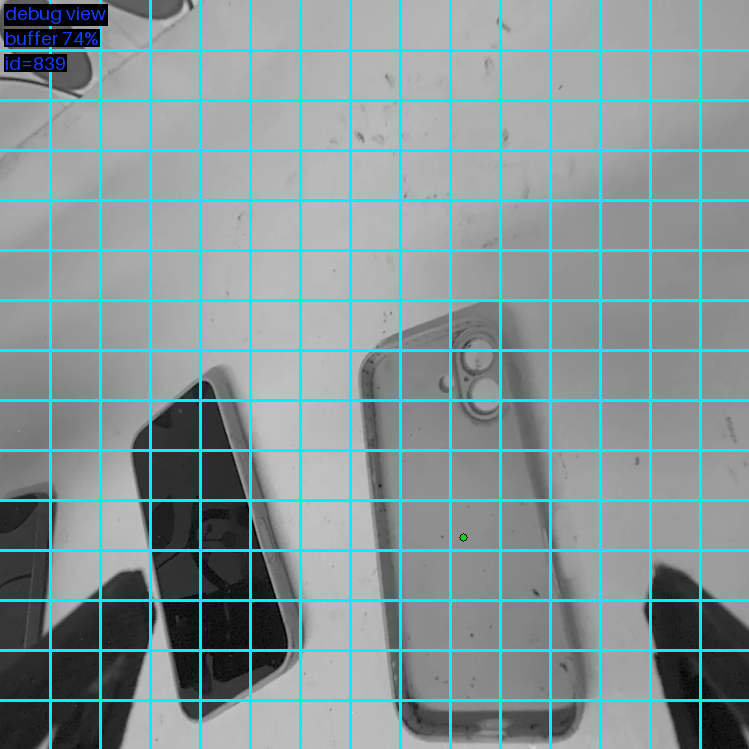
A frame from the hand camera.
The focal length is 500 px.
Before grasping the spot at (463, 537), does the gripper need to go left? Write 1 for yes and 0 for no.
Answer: 0
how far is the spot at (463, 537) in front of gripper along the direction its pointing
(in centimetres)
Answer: Approx. 9.1 centimetres.
